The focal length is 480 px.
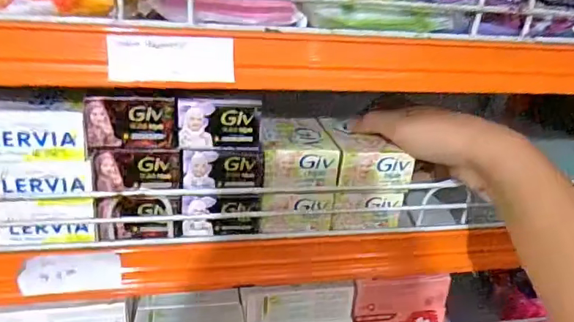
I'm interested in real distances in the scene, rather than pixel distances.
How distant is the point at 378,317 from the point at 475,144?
19.4cm

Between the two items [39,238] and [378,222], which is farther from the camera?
[378,222]

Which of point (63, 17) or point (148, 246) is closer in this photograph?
point (63, 17)

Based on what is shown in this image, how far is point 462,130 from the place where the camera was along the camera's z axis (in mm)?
318

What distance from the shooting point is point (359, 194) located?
36.6 centimetres

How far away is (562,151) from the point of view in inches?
27.35

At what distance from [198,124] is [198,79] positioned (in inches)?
1.36

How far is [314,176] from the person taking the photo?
1.165 ft

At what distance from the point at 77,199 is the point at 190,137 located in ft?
0.28

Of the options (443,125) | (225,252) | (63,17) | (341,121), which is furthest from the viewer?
(341,121)

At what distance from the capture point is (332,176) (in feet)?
1.17

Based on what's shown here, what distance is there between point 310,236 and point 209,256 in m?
0.08

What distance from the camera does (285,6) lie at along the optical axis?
32.1 cm

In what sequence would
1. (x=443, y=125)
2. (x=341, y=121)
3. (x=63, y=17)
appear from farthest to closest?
(x=341, y=121) → (x=443, y=125) → (x=63, y=17)

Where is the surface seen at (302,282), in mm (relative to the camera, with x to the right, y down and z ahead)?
(12, 100, 390)

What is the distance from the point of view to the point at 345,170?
1.172 feet

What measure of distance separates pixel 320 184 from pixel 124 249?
0.490 feet

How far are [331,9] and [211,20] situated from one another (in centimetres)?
8.0

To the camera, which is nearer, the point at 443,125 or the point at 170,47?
the point at 170,47

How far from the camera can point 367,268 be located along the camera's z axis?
1.321 ft

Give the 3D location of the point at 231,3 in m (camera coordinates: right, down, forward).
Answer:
(-0.037, -0.105, 0.318)

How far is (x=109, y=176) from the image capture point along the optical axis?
32.6 cm

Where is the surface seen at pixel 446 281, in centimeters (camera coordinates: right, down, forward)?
(14.4, 10.9, 43.0)
